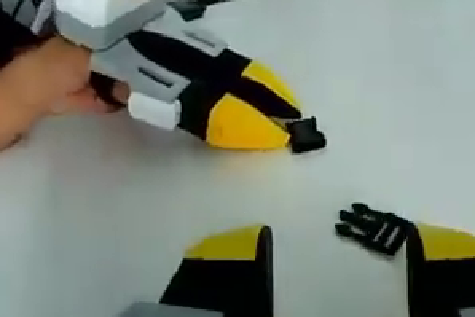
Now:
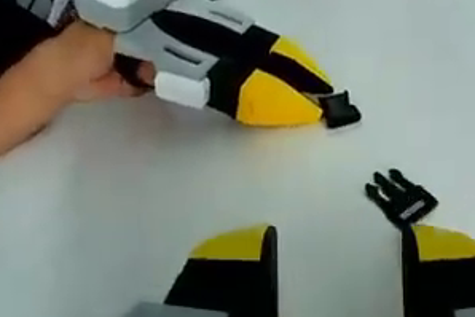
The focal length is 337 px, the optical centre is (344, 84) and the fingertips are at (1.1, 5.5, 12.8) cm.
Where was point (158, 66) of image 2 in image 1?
[132, 86]
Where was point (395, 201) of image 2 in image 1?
[369, 232]
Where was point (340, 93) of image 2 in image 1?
[307, 118]
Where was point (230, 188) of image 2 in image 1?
[200, 207]
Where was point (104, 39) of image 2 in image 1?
[81, 55]
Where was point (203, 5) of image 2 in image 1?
[178, 27]
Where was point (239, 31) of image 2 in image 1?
[212, 54]
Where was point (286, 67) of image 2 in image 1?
[255, 92]
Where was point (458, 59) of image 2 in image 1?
[432, 86]
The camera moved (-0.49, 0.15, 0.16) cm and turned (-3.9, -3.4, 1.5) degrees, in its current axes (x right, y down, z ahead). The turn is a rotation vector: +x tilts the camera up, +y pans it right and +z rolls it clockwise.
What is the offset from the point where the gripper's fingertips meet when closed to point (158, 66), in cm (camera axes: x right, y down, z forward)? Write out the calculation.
Match in image 1: (132, 86)
Lens distortion: too large to triangulate
Estimated depth ≈ 17.1 cm
Right of the camera ≈ -10.5 cm
Down from the camera ≈ -1.0 cm
Offset = (right, down, depth) - fingertips = (-10.5, -1.0, 17.1) - (1.1, 5.5, 12.8) = (-11.6, -6.5, 4.3) cm
Between the fingers? no
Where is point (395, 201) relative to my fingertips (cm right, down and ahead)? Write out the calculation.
Match in image 1: (369, 232)
Lens distortion: too large to triangulate
Estimated depth ≈ 14.2 cm
Right of the camera ≈ 2.3 cm
Down from the camera ≈ 5.2 cm
Offset = (right, down, depth) - fingertips = (2.3, 5.2, 14.2) - (1.1, 5.5, 12.8) = (1.2, -0.3, 1.4) cm
Between the fingers? maybe
